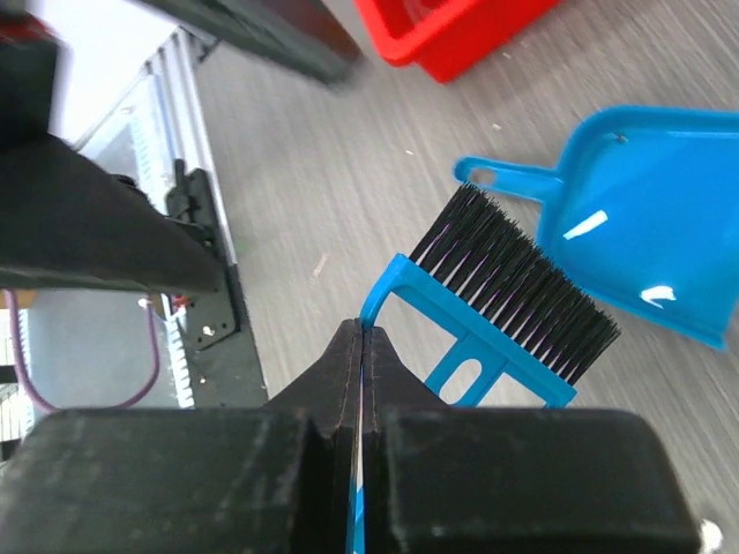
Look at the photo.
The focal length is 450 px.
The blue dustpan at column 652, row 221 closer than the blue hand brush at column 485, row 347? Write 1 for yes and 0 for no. 0
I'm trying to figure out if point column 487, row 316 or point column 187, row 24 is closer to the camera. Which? Pretty sure it's point column 187, row 24.
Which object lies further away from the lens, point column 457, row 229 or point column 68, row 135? Farther: point column 68, row 135
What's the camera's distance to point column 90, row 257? The camera is 0.140 m from point column 90, row 257.
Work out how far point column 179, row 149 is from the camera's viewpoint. The camera is 0.545 m from point column 179, row 149.
